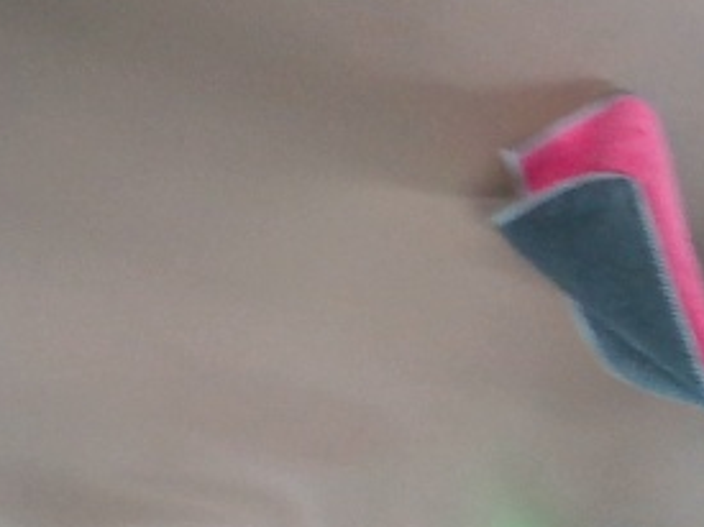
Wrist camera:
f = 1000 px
Camera-to-cloth at x=628, y=257 range, in inches? No need to be exact. Write numbers in words. -> Twenty-seven inches.
I'm checking: the point at x=695, y=518 further than 30 inches from the camera? Answer yes or no. -> Yes.
Which is nearest the camera out of the point at x=339, y=497 and the point at x=239, y=121? -> The point at x=239, y=121.
What is the depth value of the point at x=554, y=303, in inches? No need to be exact. Write numbers in words. -> Thirty-three inches.
Quick one: depth of the point at x=216, y=254, in inches? No need to be exact. Write numbers in words. -> Twenty-eight inches.
What is the direct line distance between the point at x=510, y=103 and the cloth at x=628, y=257, in inches? No need to be exact. Write numbers in words. -> Five inches.
What's the range from the camera to the point at x=510, y=103, in inches? No need to be exact. Write numbers in words. -> Twenty-eight inches.
